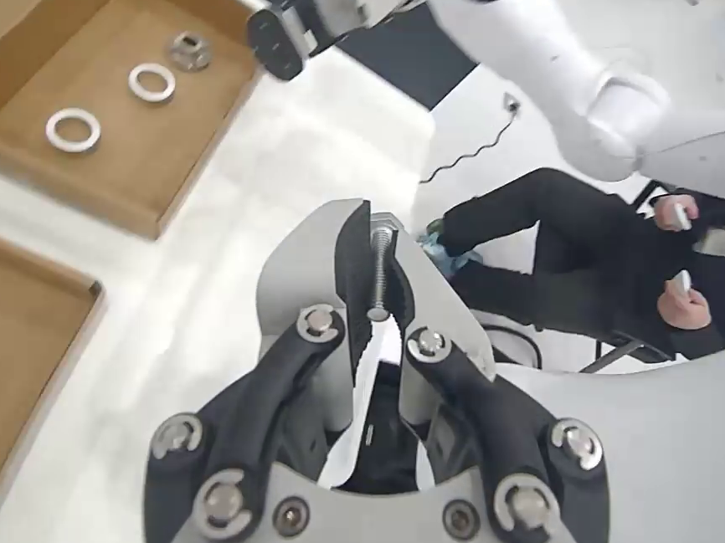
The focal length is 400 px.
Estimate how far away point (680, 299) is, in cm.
93.3
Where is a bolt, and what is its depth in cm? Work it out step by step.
Pixel: (383, 234)
Edges: (378, 321), (382, 226)
Size in pixels = √((382 - 378)² + (321 - 226)²) = 95 px
True size ≈ 3.1 cm
Distance = focal length × true size / size in pixels = 400 × 3.1 / 95 = 13.1 cm
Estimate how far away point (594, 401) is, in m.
0.386
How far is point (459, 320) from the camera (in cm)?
9.9
